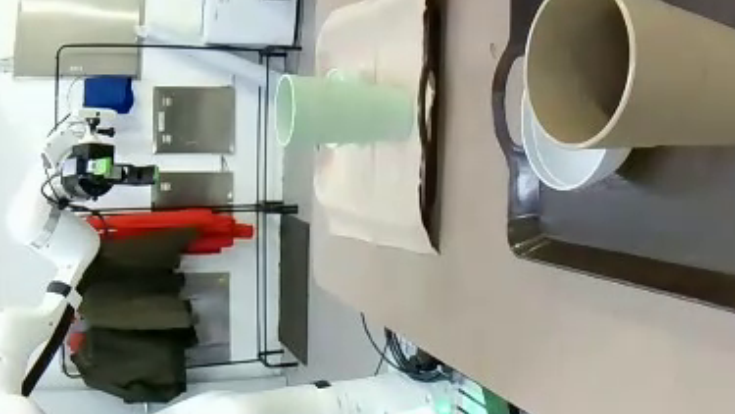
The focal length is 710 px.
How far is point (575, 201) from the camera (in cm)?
59.2
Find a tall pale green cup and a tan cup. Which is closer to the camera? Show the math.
Tall pale green cup: pixel (340, 108), depth ≈ 82.5 cm
Tan cup: pixel (728, 79), depth ≈ 33.1 cm
Depths: 33.1 < 82.5
Closer: tan cup
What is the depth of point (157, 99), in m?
4.147
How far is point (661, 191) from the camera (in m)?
0.496
